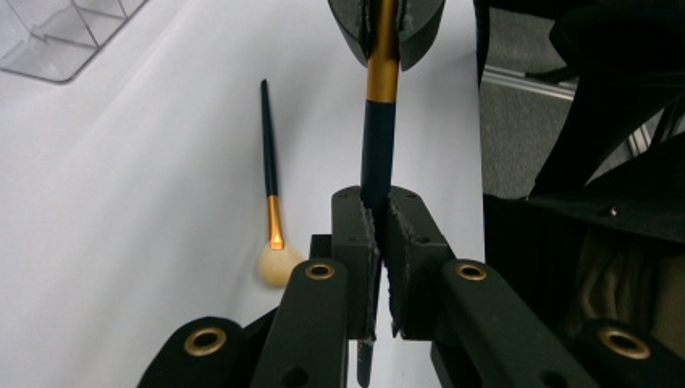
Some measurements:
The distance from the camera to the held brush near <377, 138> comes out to 9.8 centimeters.
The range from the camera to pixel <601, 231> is 31.5 centimeters.
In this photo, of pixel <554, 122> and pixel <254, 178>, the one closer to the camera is pixel <254, 178>.
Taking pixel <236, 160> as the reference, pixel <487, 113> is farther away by 89.7 centimeters.
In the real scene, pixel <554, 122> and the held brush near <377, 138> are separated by 127.2 centimeters, point to point.
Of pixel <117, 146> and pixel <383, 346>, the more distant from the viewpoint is pixel <117, 146>.
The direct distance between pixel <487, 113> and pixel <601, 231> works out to 89.7 centimeters.
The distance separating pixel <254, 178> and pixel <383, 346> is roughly 12.7 centimeters.
